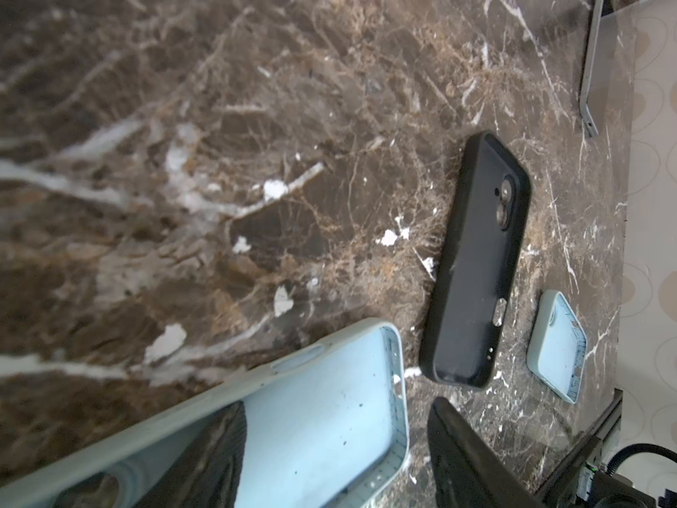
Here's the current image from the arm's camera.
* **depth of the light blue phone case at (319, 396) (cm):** 11.9
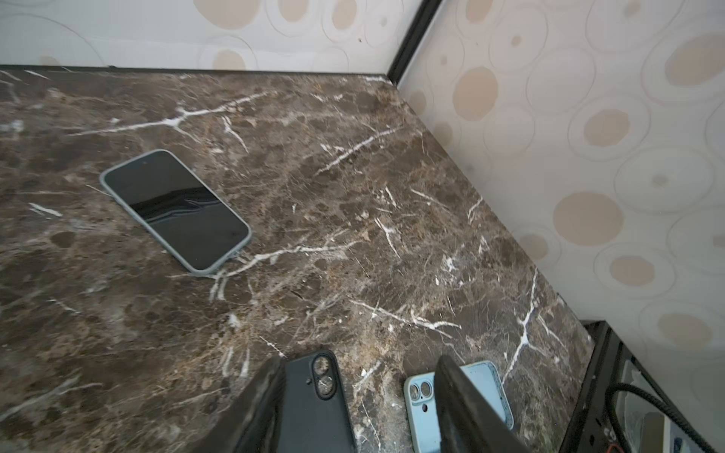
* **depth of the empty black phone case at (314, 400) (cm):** 25.1
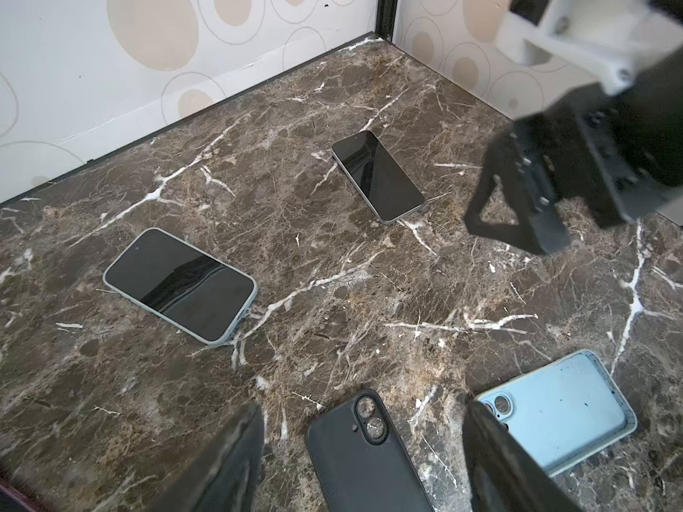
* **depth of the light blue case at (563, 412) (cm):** 26.1
